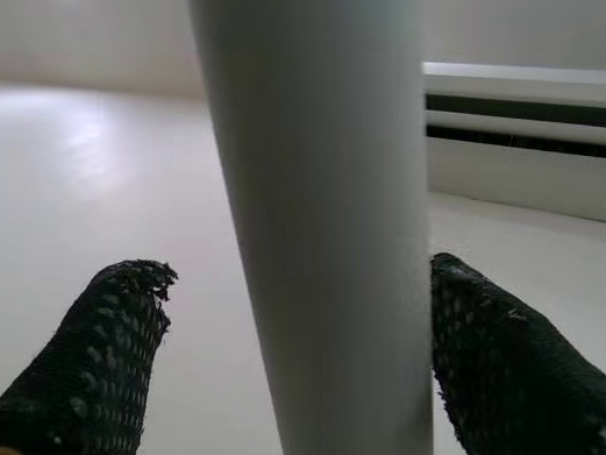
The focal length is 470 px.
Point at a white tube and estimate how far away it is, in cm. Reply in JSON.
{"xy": [311, 61], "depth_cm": 5.9}
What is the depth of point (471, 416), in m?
0.074
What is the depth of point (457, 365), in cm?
7.7
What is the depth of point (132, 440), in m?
0.074
